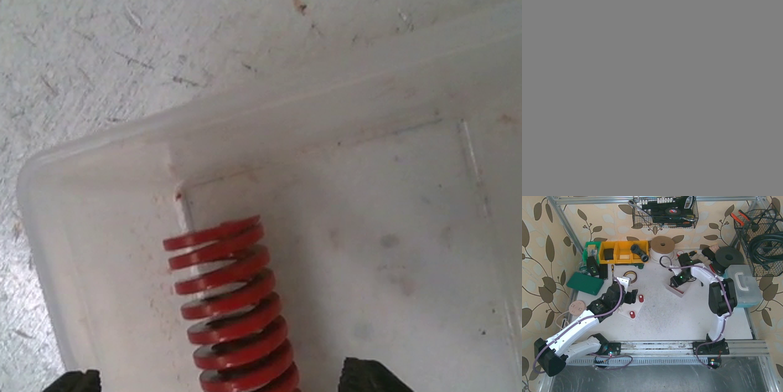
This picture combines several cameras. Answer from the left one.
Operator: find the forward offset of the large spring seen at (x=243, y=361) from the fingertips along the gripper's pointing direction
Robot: Looks like 2.9 centimeters.
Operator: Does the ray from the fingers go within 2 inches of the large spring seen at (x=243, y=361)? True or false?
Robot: True
